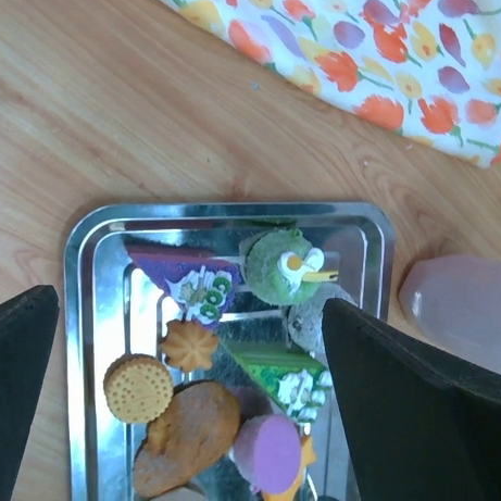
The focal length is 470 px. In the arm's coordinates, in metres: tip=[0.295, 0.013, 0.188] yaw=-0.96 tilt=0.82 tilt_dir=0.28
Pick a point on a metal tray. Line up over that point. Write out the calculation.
Metal tray: pixel (80, 350)
Going straight down, the gripper lands at: (106, 244)
Offset right in the image ≈ -0.017 m
Offset up in the image ≈ -0.072 m
Image right, in the arm's axes = (cos(yaw), sin(yaw)) = (cos(-0.96), sin(-0.96)) = (0.574, -0.819)
Image up, in the arm's axes = (-sin(yaw), cos(yaw)) = (0.819, 0.574)
Move = offset right × image right + offset up × image up = -0.017 × (0.574, -0.819) + (-0.072) × (0.819, 0.574) = (-0.069, -0.027) m
New position = tip + move = (0.295, 0.013) + (-0.069, -0.027) = (0.226, -0.014) m
Distance to move = √((-0.069)² + (-0.027)²) = 0.074 m
Already lined up (within 0.02 m)? 0.074 ≥ 0.02, so no
